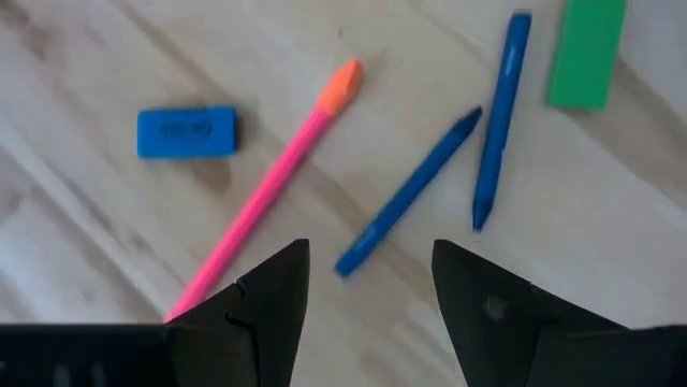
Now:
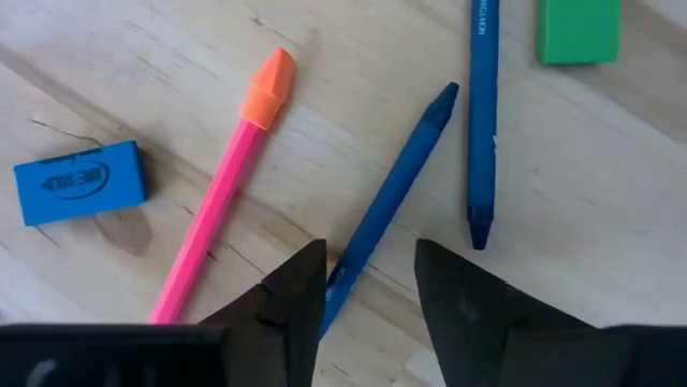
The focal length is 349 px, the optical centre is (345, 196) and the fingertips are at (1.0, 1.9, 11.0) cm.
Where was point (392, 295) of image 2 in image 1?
[406, 257]
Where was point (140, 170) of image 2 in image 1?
[234, 130]
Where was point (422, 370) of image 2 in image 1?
[420, 317]
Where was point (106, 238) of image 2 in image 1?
[196, 175]
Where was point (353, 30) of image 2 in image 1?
[411, 57]
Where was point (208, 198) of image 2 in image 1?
[278, 165]
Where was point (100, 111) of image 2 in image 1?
[207, 78]
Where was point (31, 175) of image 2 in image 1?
[151, 121]
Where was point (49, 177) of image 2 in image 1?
[165, 125]
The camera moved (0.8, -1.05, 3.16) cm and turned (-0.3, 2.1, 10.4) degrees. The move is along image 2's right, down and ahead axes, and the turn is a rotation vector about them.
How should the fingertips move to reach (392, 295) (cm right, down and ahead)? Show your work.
Match in image 1: (406, 257)
Lens distortion: small
Corrected for the turn = (406, 257) rotated by (0.3, -2.1, -10.4) degrees = (403, 244)
Parallax in y = 244 - 295 = -51 px
Pixels from centre = 244 - 196 = 48 px
Depth = (focal length * move down - pixels from centre * move ahead) / parallax = (349 * (-1.05) - 48 * 3.16) / (-51) = (-366.45 - 151.68) / (-51) = -518.13 / (-51) = 10.2 cm
Right of the camera = (x - centre x) * depth / focal length = (392 - 345) * 10.2 / 349 = 1.4 cm
Down from the camera = (y - centre y) * depth / focal length = (295 - 196) * 10.2 / 349 = 2.9 cm
From the fingertips = (right, down, depth) - fingertips = (1.4, 2.9, 10.2) - (1.0, 1.9, 11.0) = (0.4, 1.0, -0.8) cm
Would the fingertips close on that exact spot? yes
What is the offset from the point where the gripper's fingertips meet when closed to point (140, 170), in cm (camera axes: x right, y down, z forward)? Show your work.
Match in image 1: (234, 130)
Lens distortion: small
Corrected for the turn = (234, 130) rotated by (0.3, -2.1, -10.4) degrees = (209, 150)
Parallax in x = 209 - 140 = 69 px
Pixels from centre = 209 - 345 = -136 px
Depth = (focal length * move right - pixels from centre * move ahead) / parallax = (349 * 0.8 - (-136) * 3.16) / 69 = (279.2 - (-429.76)) / 69 = 708.96 / 69 = 10.3 cm
Right of the camera = (x - centre x) * depth / focal length = (140 - 345) * 10.3 / 349 = -6.1 cm
Down from the camera = (y - centre y) * depth / focal length = (170 - 196) * 10.3 / 349 = -0.8 cm
From the fingertips = (right, down, depth) - fingertips = (-6.1, -0.8, 10.3) - (1.0, 1.9, 11.0) = (-7.1, -2.7, -0.7) cm
Would the fingertips close on that exact spot? no
